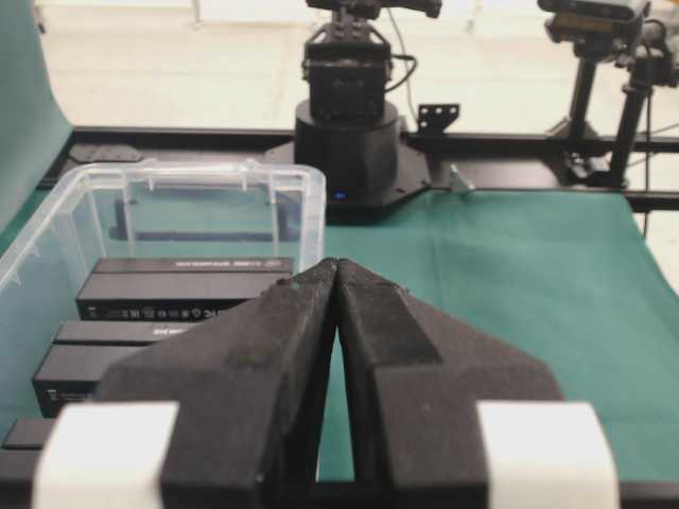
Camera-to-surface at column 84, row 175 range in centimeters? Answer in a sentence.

From the viewpoint of this photo, the surface at column 84, row 175 is 52.1 centimeters away.

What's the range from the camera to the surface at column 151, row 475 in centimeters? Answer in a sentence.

The camera is separated from the surface at column 151, row 475 by 7.0 centimeters.

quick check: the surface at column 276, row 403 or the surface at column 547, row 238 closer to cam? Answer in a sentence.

Comparing how far the surface at column 276, row 403 and the surface at column 547, row 238 are from the camera, the nearer is the surface at column 276, row 403.

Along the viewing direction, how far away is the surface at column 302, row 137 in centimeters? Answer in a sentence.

From the look of it, the surface at column 302, row 137 is 82.5 centimeters from the camera.

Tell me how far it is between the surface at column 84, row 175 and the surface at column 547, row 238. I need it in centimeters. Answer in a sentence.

From the surface at column 84, row 175 to the surface at column 547, row 238 it is 49.8 centimeters.

